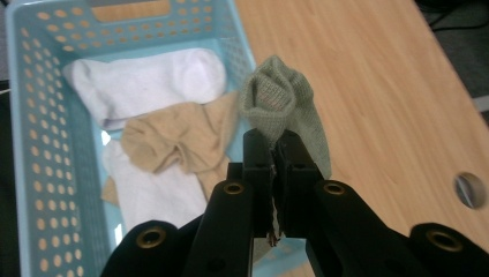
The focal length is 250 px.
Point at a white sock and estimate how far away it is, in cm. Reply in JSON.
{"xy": [125, 89], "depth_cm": 29.1}
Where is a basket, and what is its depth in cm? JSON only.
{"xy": [70, 229], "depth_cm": 22.9}
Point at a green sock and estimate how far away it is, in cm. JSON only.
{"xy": [276, 105], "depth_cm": 11.4}
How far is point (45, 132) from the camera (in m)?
0.229
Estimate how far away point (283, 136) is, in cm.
10.5
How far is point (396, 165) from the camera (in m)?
0.333
